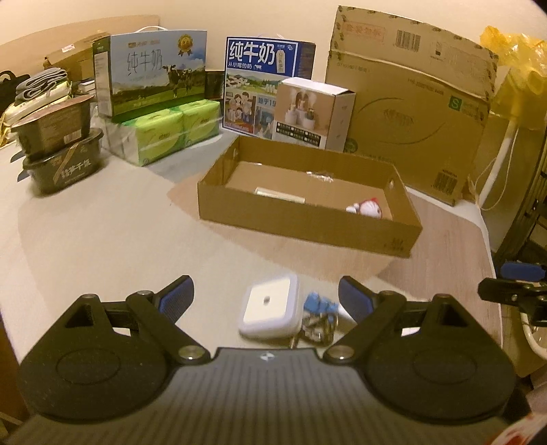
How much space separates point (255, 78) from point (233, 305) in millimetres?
558

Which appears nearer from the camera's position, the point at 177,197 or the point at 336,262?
the point at 336,262

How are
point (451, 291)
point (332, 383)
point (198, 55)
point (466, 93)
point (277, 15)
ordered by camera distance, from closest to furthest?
1. point (332, 383)
2. point (451, 291)
3. point (466, 93)
4. point (198, 55)
5. point (277, 15)

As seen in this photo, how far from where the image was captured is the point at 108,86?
413mm

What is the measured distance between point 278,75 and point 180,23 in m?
1.38

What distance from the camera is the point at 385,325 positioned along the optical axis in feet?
0.23

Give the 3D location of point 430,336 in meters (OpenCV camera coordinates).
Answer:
(0.049, 0.036, 0.058)

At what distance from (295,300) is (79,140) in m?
0.53

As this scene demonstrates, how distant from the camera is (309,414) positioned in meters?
0.04

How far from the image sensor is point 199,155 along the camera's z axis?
0.57 m

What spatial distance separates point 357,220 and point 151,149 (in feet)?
1.45

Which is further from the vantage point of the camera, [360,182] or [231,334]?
[360,182]

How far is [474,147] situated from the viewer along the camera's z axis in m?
0.42

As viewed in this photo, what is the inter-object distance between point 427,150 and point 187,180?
0.54 m

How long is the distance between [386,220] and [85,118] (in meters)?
0.60

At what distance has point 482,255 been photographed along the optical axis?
1.244ft

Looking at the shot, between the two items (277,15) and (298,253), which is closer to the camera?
(298,253)

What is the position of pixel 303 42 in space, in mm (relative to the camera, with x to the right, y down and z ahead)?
(86, -405, 489)

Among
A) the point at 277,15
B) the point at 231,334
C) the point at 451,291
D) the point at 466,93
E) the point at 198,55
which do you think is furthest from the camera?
the point at 277,15

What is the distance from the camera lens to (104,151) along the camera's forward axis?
56.8 cm

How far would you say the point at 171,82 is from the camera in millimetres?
530

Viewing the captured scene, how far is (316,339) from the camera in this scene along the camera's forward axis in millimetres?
245

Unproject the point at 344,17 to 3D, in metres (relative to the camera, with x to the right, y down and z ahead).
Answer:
(0.183, -0.472, 0.445)
